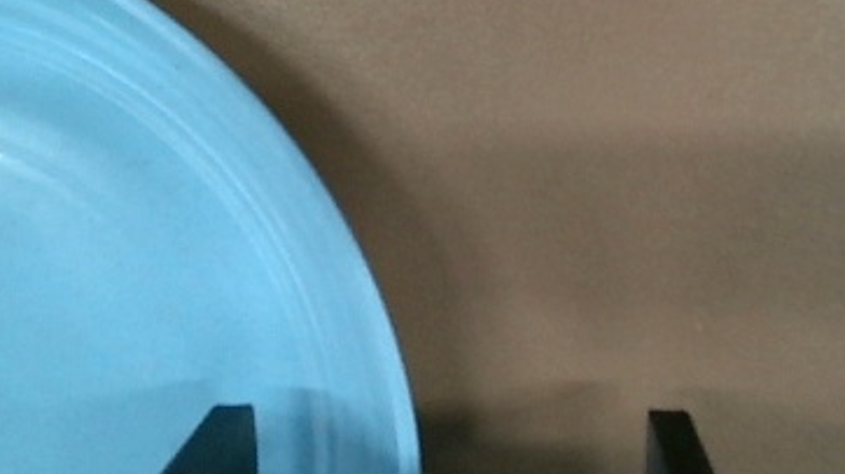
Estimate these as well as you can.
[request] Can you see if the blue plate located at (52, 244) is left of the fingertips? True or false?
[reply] true
